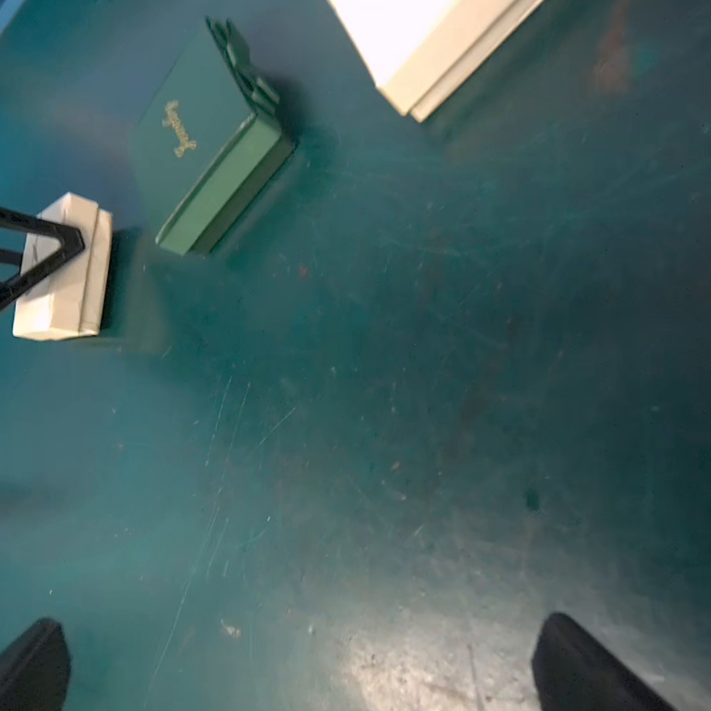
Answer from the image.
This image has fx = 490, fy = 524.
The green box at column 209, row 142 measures 0.09 metres across.
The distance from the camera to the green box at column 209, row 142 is 0.24 metres.
